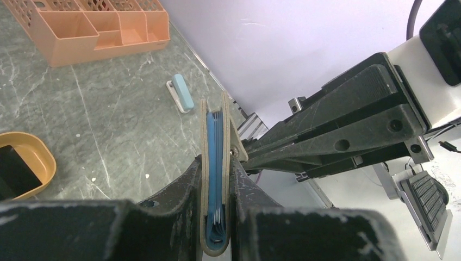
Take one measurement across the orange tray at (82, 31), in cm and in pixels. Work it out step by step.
Physical size ≈ 33.1 cm
Edges: (27, 33), (168, 33)
Size in pixels = 168 − 27 = 141 px
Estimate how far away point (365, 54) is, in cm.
64.3
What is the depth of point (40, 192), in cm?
38.9
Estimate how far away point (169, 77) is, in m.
0.695
